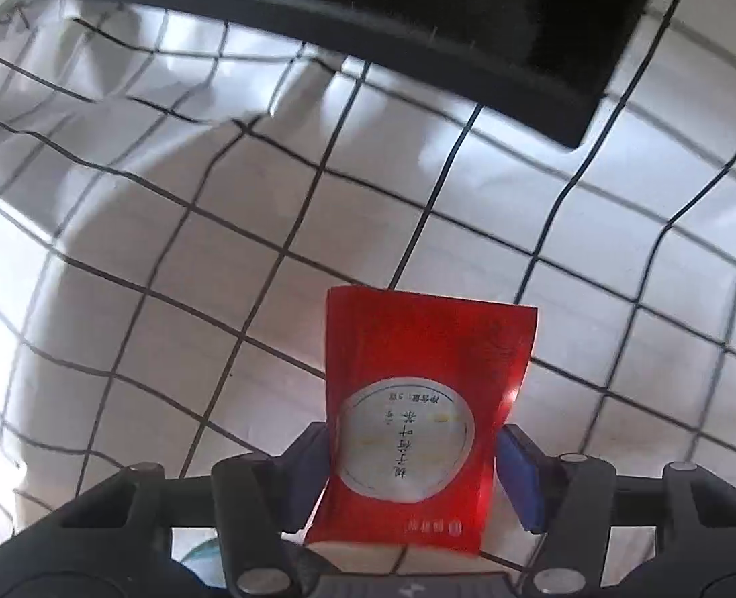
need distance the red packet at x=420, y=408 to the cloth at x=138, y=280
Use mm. 140
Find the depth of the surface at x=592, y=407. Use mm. 183
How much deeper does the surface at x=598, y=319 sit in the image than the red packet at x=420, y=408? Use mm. 70
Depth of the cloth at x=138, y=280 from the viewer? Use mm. 197
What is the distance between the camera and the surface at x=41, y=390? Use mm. 181
